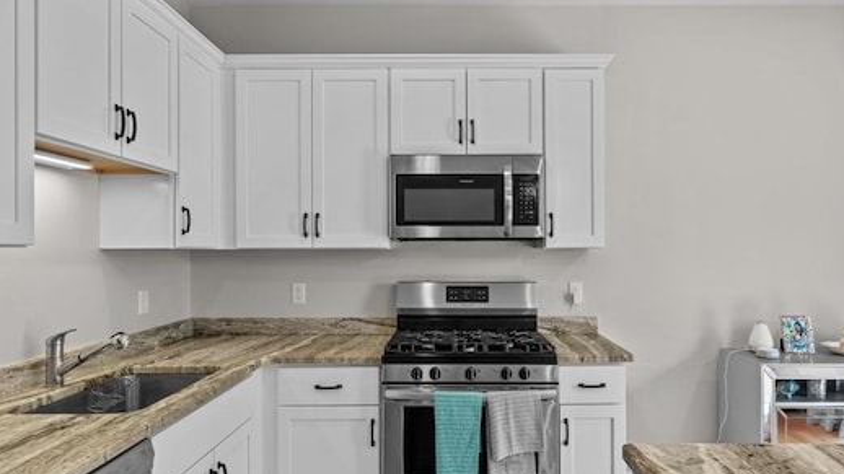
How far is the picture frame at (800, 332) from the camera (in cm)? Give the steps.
Opposite edges: (797, 314), (797, 354)
True span ~ 20.6 cm
Apparent span = 354 - 314 = 40 px
Focal length ~ 640 px
Distance from the camera = focal length * true span / apparent span = 640 * 20.6 / 40 = 329.6 cm
